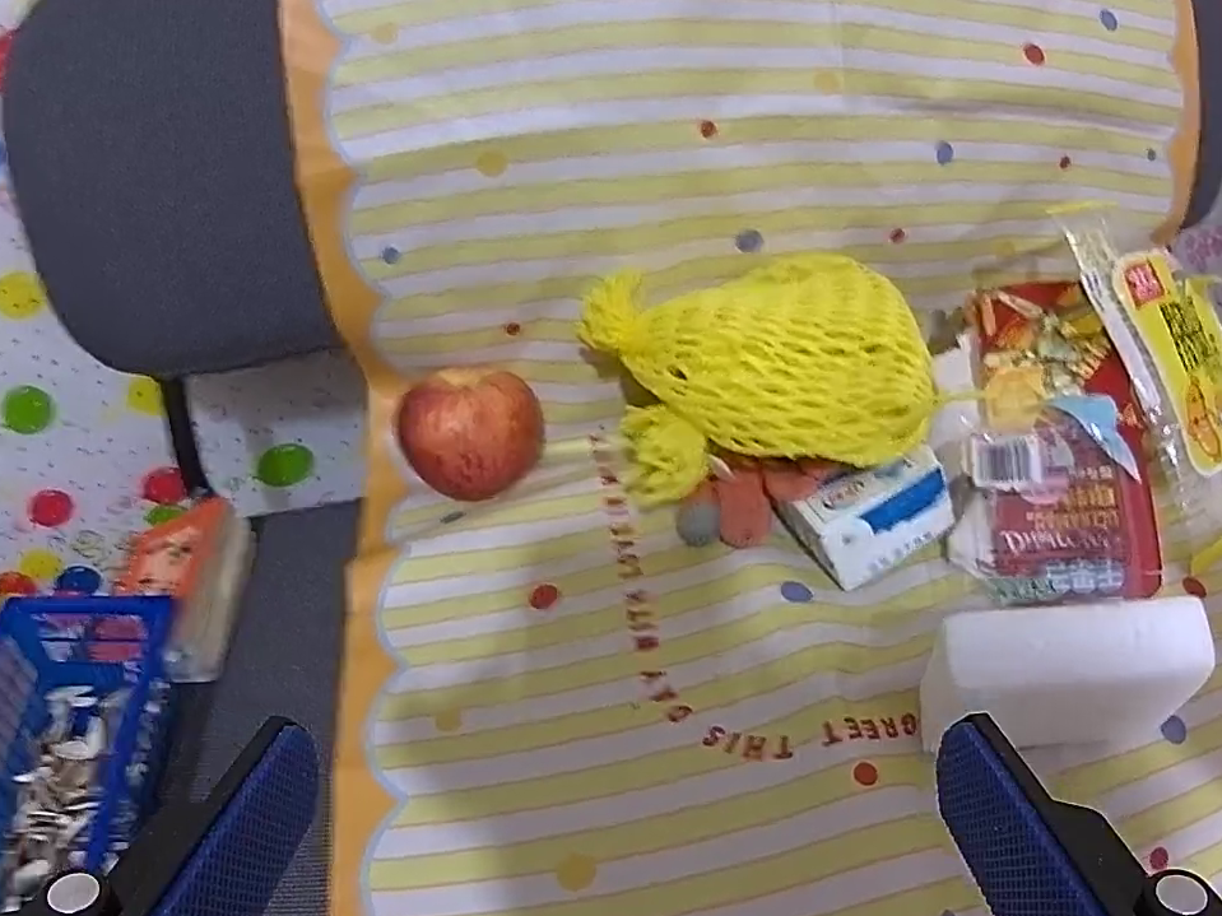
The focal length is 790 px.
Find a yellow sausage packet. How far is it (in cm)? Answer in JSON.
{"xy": [1185, 366], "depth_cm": 34.0}
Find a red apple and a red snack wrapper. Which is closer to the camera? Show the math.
Red apple: pixel (472, 428), depth ≈ 39.6 cm
Red snack wrapper: pixel (1067, 456), depth ≈ 32.2 cm
Depths: 32.2 < 39.6
Answer: red snack wrapper
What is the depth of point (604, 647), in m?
0.34
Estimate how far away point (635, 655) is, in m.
0.33
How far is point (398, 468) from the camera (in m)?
0.45
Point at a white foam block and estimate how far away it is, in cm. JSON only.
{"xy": [1067, 675], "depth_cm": 22.3}
